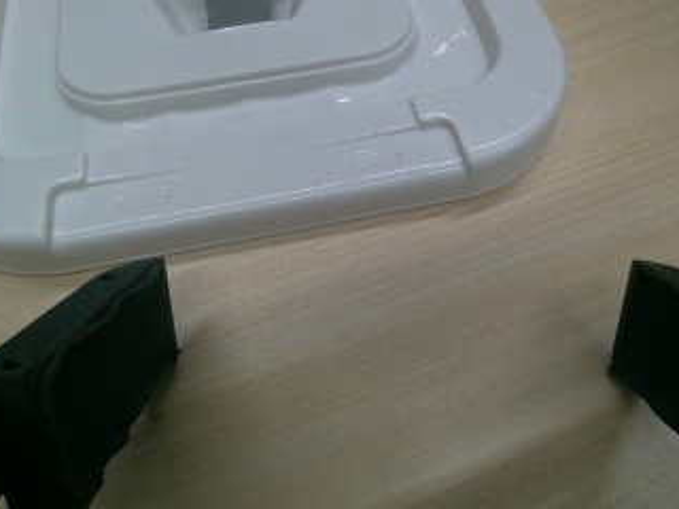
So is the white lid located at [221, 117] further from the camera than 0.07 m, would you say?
yes
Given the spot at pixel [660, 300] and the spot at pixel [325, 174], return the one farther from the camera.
spot at pixel [325, 174]
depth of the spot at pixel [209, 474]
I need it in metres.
0.089
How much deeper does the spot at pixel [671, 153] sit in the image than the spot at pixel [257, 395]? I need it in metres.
0.024
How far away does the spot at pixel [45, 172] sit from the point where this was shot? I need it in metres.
0.107
